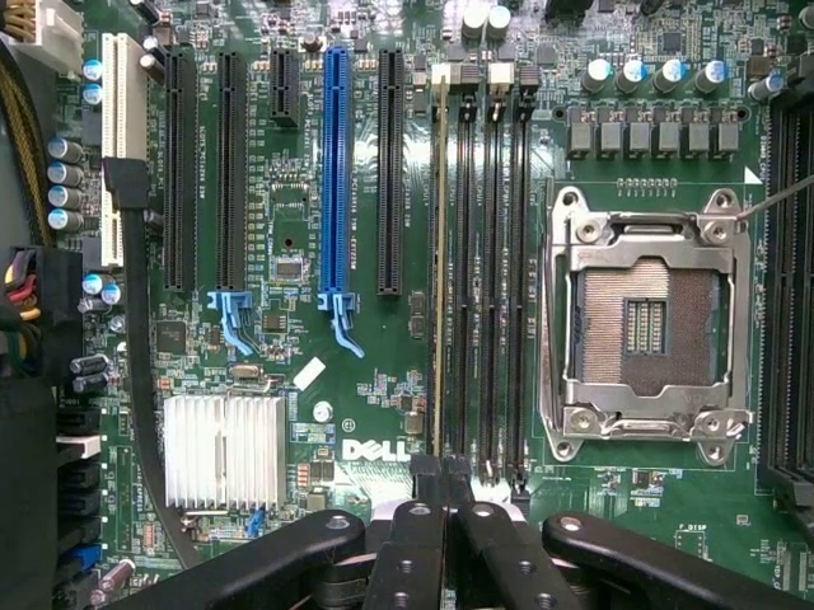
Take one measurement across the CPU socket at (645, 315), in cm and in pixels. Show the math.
Physical size: about 8.2 cm
Edges: (644, 438), (646, 213)
Apparent size = sqrt((646 - 644)^2 + (438 - 213)^2) = 225 px
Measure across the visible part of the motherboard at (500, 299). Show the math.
Physical size: about 25.9 cm
Edges: (83, 299), (768, 299)
Apparent size = 768 - 83 = 685 px
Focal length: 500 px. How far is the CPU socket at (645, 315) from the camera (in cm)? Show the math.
Distance = focal length * physical size / apparent size = 500 * 8.2 / 225 = 18.2 cm
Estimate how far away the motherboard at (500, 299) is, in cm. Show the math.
Distance = focal length * physical size / apparent size = 500 * 25.9 / 685 = 18.9 cm
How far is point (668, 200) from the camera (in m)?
0.185
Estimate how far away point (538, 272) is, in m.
0.188
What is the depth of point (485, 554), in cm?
8.9
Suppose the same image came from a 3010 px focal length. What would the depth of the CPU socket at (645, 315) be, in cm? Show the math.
Distance = focal length * physical size / apparent size = 3010 * 8.2 / 225 = 109.7 cm
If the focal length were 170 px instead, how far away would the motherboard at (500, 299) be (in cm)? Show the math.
Distance = focal length * physical size / apparent size = 170 * 25.9 / 685 = 6.4 cm
